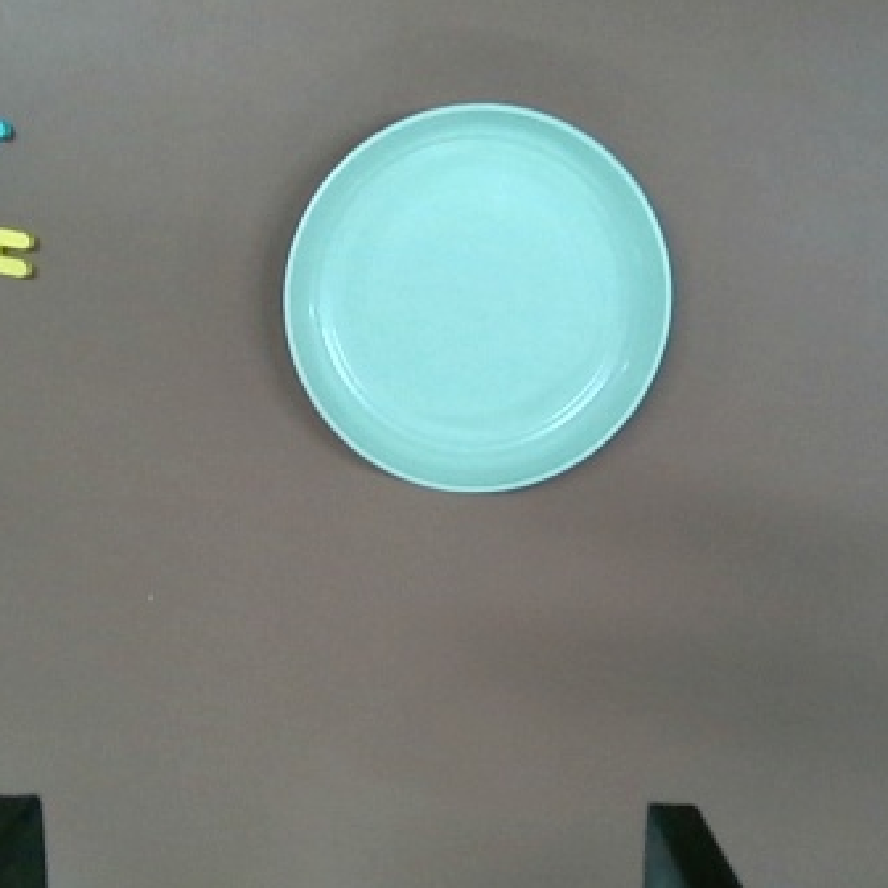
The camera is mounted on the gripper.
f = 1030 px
Prompt: Would you mind estimating how wide the blue plate located at (477, 270) is? Measure in centimetres. Tell me briefly.
Response: Probably around 19.7 cm.

Prompt: Can you tell how far the blue plate located at (477, 270) is from the camera? Measure in centimetres. Tell me briefly.
Response: 54.1 cm or so.

